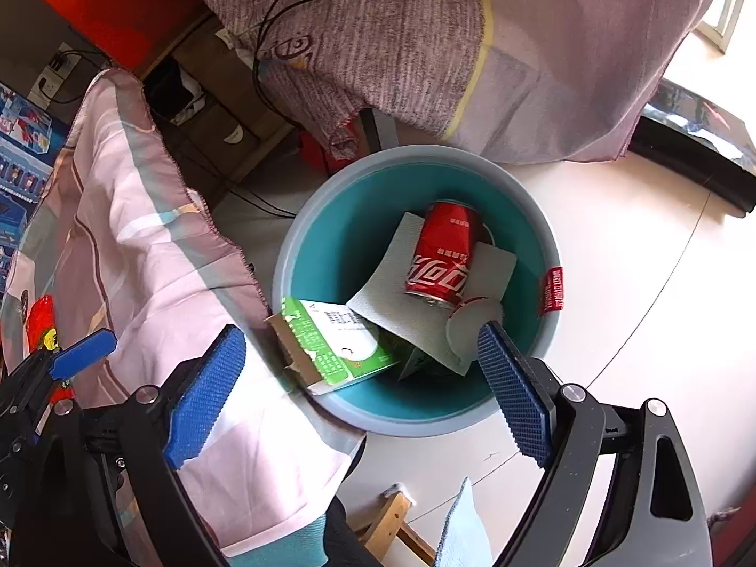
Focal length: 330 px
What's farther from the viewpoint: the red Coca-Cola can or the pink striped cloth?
The red Coca-Cola can, I'd say.
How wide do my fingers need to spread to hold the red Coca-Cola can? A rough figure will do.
About 2 inches, judging by the image.
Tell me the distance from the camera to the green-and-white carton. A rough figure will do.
Depth: 9 inches.
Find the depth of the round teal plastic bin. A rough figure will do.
Roughly 8 inches from the viewpoint.
